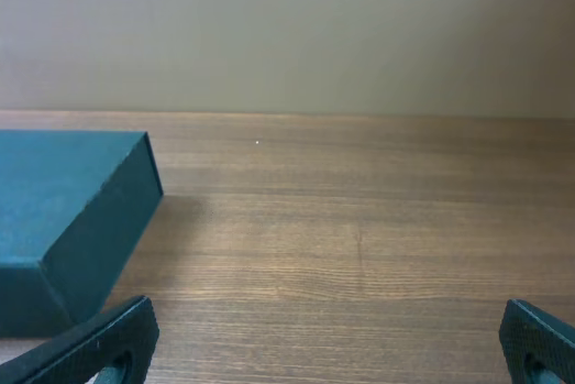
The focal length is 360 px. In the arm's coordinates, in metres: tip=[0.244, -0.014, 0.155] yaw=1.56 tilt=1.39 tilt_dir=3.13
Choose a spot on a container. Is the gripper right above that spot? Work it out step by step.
Container: pixel (52, 203)
Where the gripper would land: below the picture
Offset right in the picture: about -0.207 m
Offset up in the picture: about 0.151 m
Picture right, in the arm's axes = (cos(yaw), sin(yaw)) = (cos(1.56), sin(1.56)) = (0.011, 1.000)
Picture up, in the arm's axes = (-sin(yaw), cos(yaw)) = (-1.000, 0.011)
Move = offset right * picture right + offset up * picture up = -0.207 * (0.011, 1.000) + 0.151 * (-1.000, 0.011) = (-0.153, -0.205) m
Target = tip + move = (0.244, -0.014) + (-0.153, -0.205) = (0.091, -0.219) m
Distance to move = sqrt((-0.153)^2 + (-0.205)^2) = 0.256 m
Lined up (within 0.02 m)? 0.256 >= 0.02, so no
